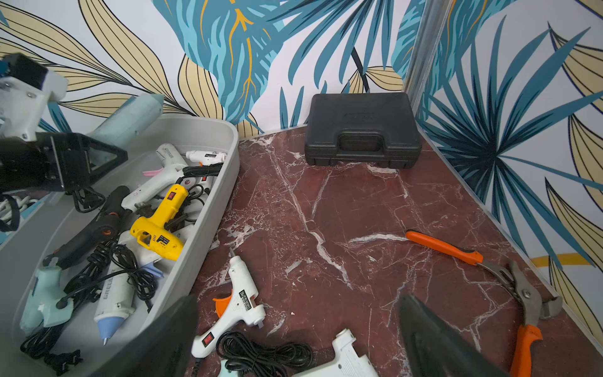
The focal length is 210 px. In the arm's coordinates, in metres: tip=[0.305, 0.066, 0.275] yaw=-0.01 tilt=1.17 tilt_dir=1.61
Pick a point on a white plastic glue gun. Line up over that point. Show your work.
White plastic glue gun: pixel (348, 365)
Going straight down, the gripper lands at: (320, 355)
Offset right in the image ≈ 0.035 m
Offset up in the image ≈ -0.012 m
Image right, in the arm's axes = (cos(yaw), sin(yaw)) = (cos(-0.01), sin(-0.01)) = (1.000, -0.010)
Image up, in the arm's axes = (-sin(yaw), cos(yaw)) = (0.010, 1.000)
Move = offset right × image right + offset up × image up = 0.035 × (1.000, -0.010) + (-0.012) × (0.010, 1.000) = (0.035, -0.012) m
New position = tip + move = (0.305, 0.066) + (0.035, -0.012) = (0.340, 0.054) m
Length of the move = √(0.035² + (-0.012)²) = 0.037 m
Already lined up (within 0.02 m)? 0.037 ≥ 0.02, so no
